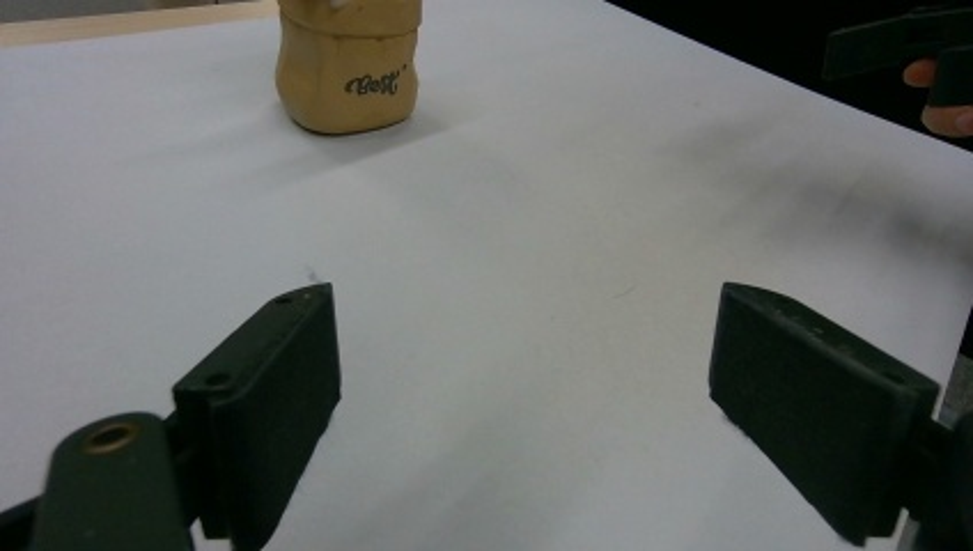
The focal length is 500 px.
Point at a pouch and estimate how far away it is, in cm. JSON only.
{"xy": [347, 70], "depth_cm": 27.0}
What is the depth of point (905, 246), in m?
0.32
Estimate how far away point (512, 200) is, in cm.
28.2
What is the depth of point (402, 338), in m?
0.20
